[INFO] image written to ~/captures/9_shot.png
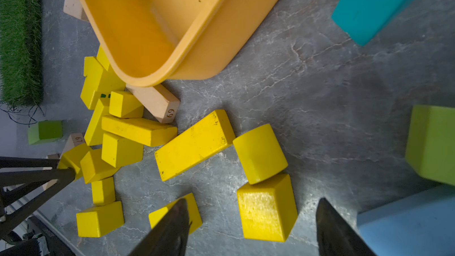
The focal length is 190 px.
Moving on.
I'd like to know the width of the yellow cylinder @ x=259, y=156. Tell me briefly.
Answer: That'd be about 0.029 m.
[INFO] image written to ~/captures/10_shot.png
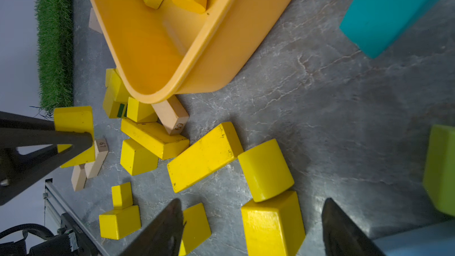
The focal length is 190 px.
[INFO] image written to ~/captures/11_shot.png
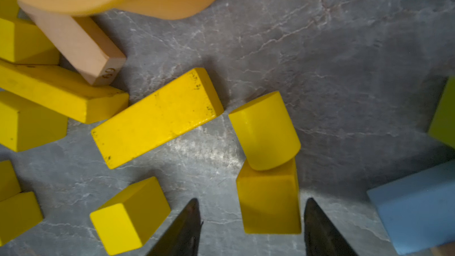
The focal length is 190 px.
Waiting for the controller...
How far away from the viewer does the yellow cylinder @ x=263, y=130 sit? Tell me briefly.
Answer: Close to 0.092 m.
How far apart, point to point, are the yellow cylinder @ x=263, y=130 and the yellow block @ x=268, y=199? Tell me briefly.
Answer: I'd say 0.032 m.
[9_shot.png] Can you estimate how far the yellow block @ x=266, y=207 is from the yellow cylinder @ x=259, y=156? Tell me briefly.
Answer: It comes to 0.029 m.
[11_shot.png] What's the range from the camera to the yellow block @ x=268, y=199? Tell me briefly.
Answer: Around 0.095 m.
